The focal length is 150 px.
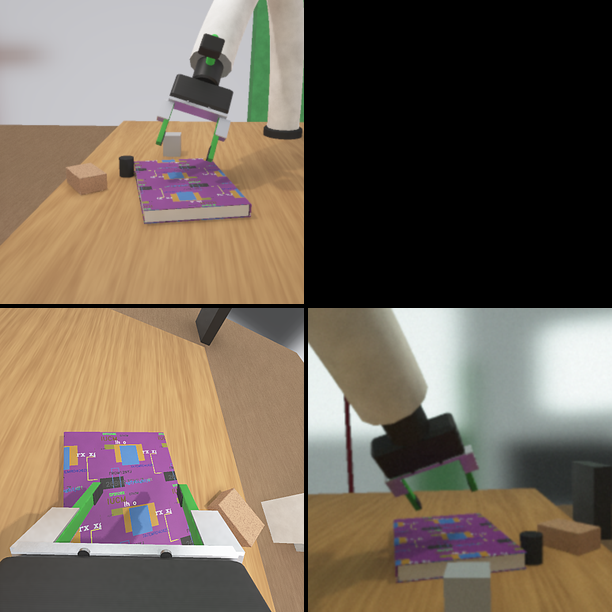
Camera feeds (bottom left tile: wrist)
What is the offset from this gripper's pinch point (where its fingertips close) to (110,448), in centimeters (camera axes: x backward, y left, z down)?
(-5.9, 4.3, -4.2)

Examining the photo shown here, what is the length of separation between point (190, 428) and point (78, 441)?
0.644 feet

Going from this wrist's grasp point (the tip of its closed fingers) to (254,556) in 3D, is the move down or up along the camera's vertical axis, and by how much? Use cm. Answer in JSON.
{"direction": "down", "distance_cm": 11.3}

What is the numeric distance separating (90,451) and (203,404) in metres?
0.268

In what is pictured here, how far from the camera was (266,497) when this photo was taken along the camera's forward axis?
58.60 inches

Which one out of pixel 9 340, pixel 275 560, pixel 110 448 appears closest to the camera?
pixel 110 448

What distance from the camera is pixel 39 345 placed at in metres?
0.263

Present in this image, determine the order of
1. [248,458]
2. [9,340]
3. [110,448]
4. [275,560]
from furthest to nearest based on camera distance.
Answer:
[248,458] → [275,560] → [9,340] → [110,448]

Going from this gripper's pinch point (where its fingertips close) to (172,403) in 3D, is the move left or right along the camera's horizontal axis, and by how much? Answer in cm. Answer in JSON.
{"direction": "right", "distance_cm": 5.2}

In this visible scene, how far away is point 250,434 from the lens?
1.854 metres

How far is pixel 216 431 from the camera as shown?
12.32 inches

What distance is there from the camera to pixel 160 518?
0.598ft

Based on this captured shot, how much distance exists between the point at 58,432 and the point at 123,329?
32.8 cm

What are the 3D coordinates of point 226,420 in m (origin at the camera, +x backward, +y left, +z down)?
(-1.821, -0.883, -0.469)

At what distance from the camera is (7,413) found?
0.197m

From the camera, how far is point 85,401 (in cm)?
24.3

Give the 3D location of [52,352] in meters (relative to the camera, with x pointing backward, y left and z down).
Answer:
(-0.266, 0.172, -0.188)

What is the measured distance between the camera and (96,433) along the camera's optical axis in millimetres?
204

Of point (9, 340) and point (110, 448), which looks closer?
point (110, 448)

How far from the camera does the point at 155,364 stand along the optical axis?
346mm

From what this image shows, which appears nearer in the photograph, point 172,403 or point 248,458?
point 172,403

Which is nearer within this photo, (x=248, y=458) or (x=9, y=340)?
(x=9, y=340)

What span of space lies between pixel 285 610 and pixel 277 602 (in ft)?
0.236

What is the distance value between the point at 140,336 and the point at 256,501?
161.0cm

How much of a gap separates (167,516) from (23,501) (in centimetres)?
16.0

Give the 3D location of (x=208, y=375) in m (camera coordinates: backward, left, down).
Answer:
(-0.401, -0.148, -0.223)

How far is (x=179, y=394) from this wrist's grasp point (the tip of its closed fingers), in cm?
25.8
